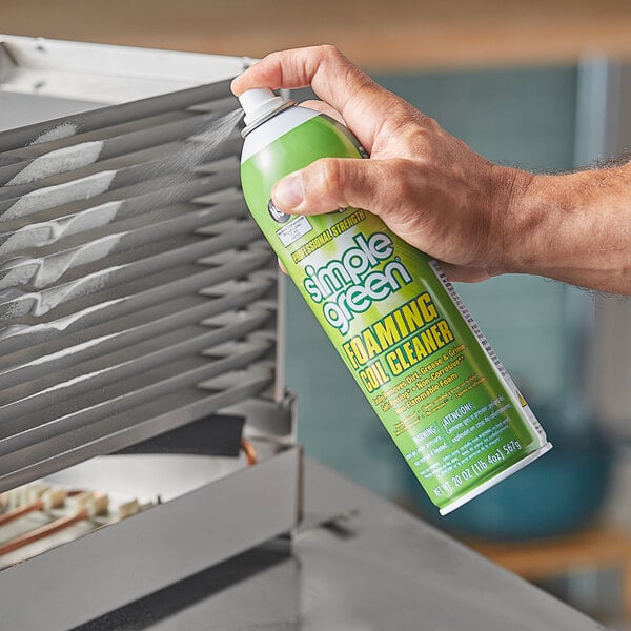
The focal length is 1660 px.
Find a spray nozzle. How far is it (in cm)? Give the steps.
Position in the image: (260, 104)
Endpoints: (243, 108), (292, 102)
Apparent size = √((292 - 243)² + (108 - 102)²) = 49 px
Real size ≈ 2.5 cm
Distance from the camera = focal length × real size / apparent size = 1660 × 2.5 / 49 = 84.7 cm
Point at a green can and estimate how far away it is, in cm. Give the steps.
Position in the image: (388, 317)
Endpoints: (243, 96), (499, 481)
Apparent size = √((499 - 243)² + (481 - 96)²) = 462 px
Real size ≈ 23.3 cm
Distance from the camera = focal length × real size / apparent size = 1660 × 23.3 / 462 = 83.7 cm
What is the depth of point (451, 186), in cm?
83.0
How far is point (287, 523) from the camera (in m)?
1.02
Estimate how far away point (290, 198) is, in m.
0.80
